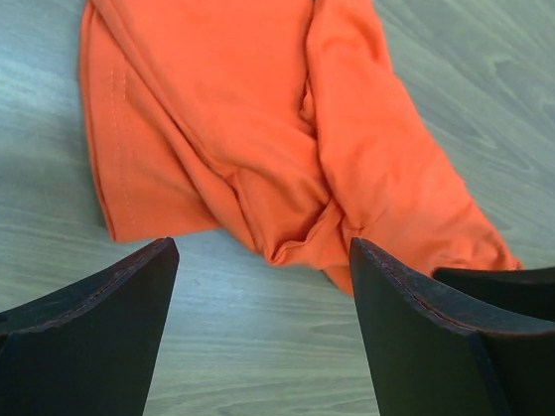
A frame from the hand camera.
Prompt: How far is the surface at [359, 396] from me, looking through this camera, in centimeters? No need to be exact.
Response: It's about 36 centimeters away.

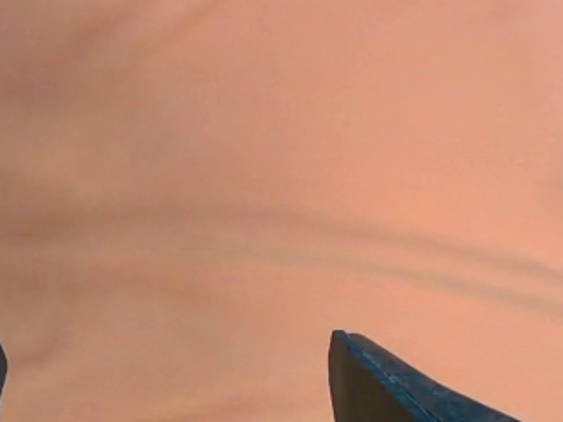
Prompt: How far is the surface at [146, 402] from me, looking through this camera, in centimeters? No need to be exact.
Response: It's about 24 centimeters away.

